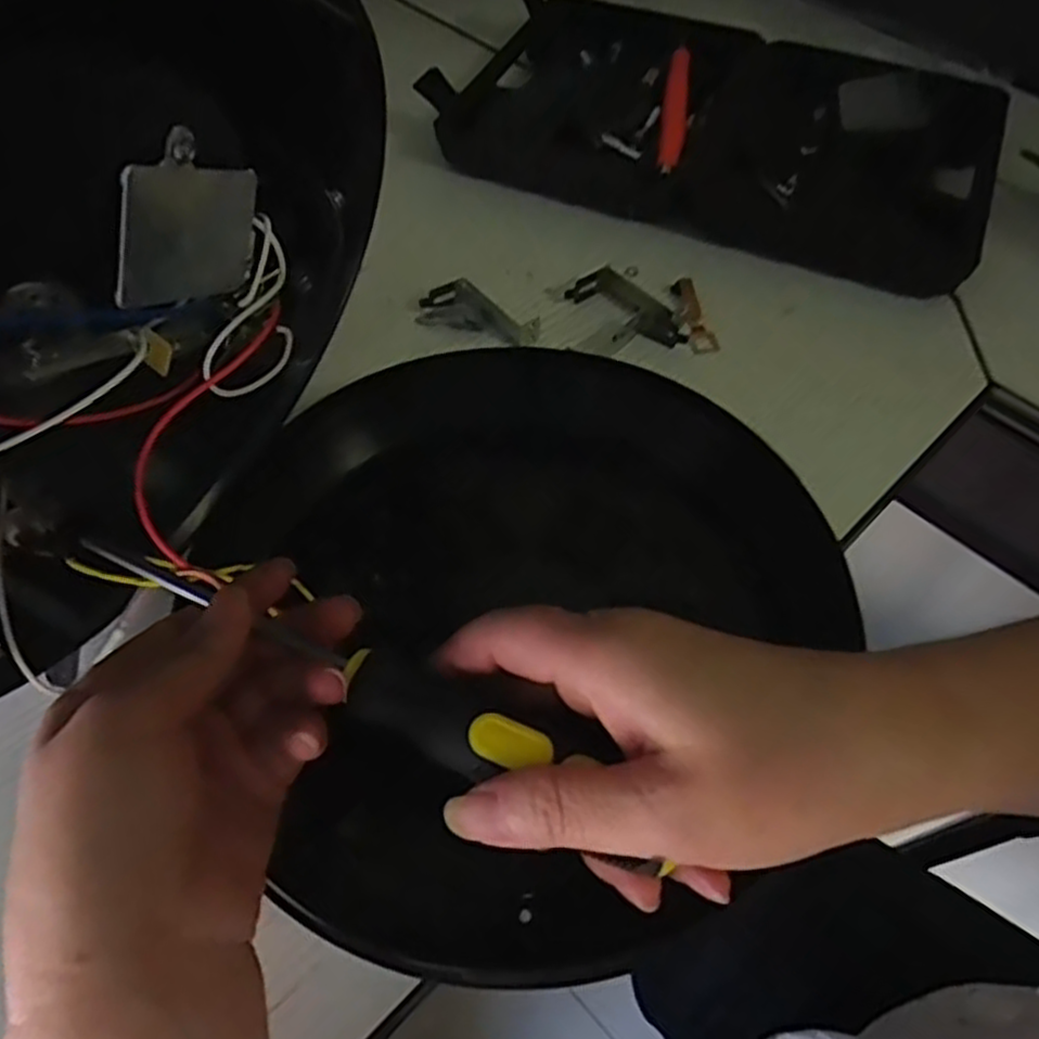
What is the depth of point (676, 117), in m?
0.521
